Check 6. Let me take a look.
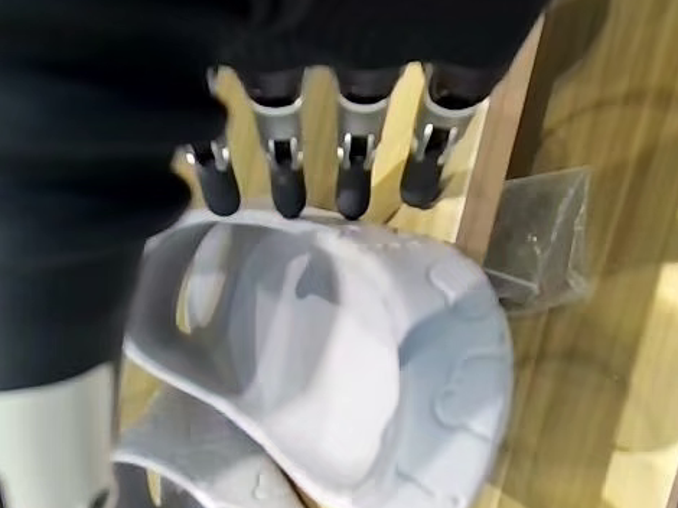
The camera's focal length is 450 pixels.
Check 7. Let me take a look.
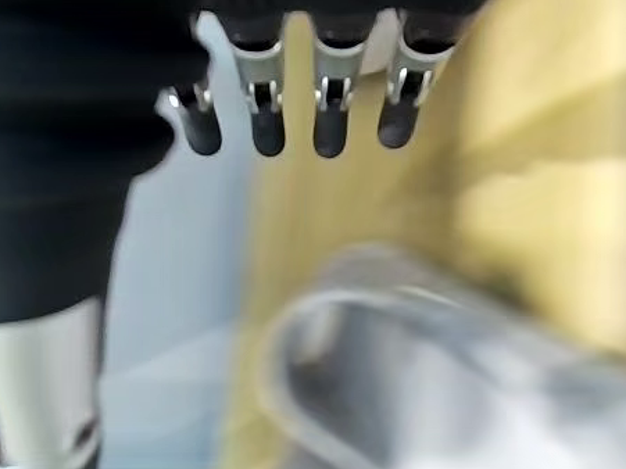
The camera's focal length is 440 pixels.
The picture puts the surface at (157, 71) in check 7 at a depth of 55mm.
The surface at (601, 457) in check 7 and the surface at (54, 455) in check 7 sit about 127mm from each other.
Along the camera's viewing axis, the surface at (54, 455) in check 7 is 85mm out.
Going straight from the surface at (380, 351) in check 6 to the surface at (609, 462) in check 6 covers 222mm.
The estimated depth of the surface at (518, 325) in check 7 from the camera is 141mm.
